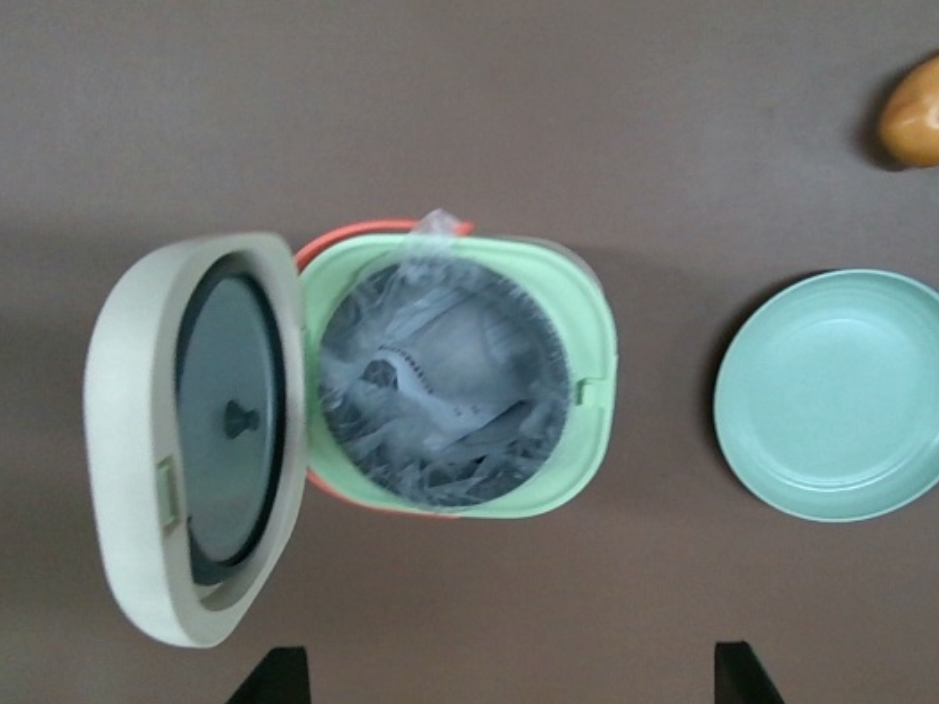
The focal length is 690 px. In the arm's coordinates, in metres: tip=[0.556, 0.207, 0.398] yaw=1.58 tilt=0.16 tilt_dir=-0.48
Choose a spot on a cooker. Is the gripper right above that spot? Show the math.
Cooker: pixel (585, 346)
Spot straight below the gripper: (575, 389)
Offset right in the picture: about 0.005 m
Offset up in the picture: about 0.021 m
Picture right, in the arm's axes = (cos(yaw), sin(yaw)) = (cos(1.58), sin(1.58)) = (-0.009, 1.000)
Picture up, in the arm's axes = (-sin(yaw), cos(yaw)) = (-1.000, -0.009)
Move = offset right * picture right + offset up * picture up = 0.005 * (-0.009, 1.000) + 0.021 * (-1.000, -0.009) = (-0.021, 0.005) m
Target = tip + move = (0.556, 0.207) + (-0.021, 0.005) = (0.535, 0.212) m
Length of the move = sqrt((-0.021)^2 + 0.005^2) = 0.022 m
Lined up (within 0.02 m)? 0.022 >= 0.02, so no
